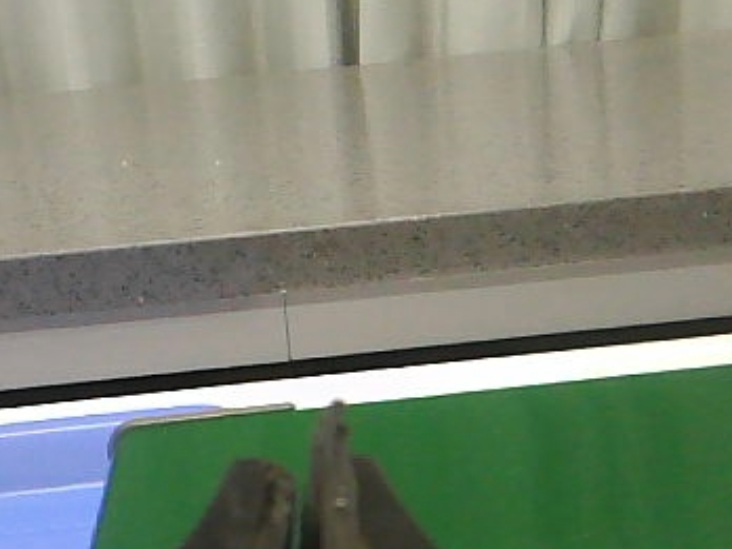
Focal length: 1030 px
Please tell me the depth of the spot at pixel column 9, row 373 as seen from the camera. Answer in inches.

24.5

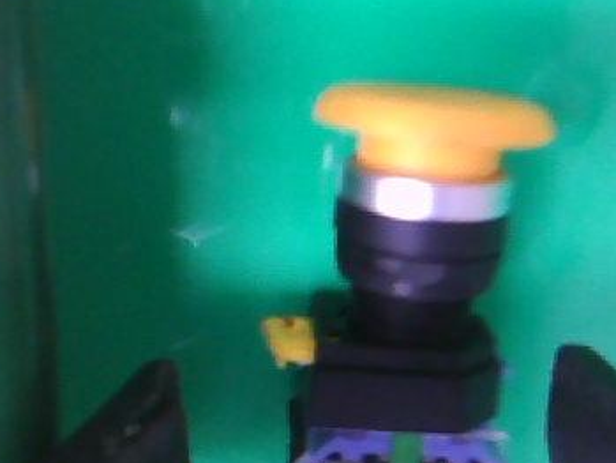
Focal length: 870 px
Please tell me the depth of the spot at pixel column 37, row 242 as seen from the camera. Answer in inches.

4.3

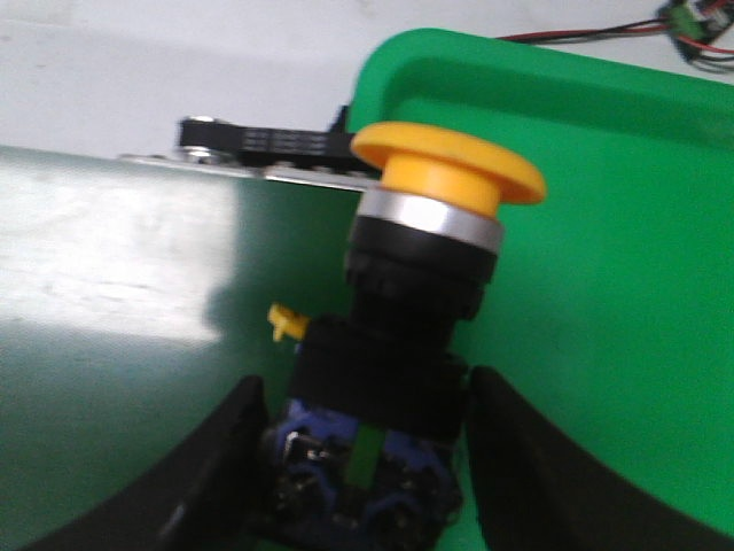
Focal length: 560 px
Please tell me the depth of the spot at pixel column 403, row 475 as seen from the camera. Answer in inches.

3.8

